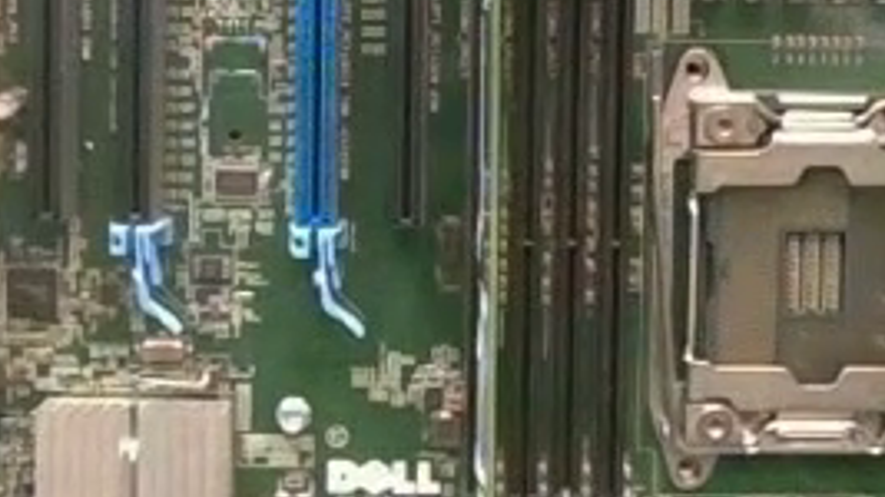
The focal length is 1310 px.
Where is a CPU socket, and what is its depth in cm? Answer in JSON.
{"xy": [820, 309], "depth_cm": 30.7}
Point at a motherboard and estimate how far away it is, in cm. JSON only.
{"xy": [415, 77], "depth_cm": 30.3}
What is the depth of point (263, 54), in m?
0.307
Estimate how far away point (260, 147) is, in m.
0.307
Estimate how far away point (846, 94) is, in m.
0.305
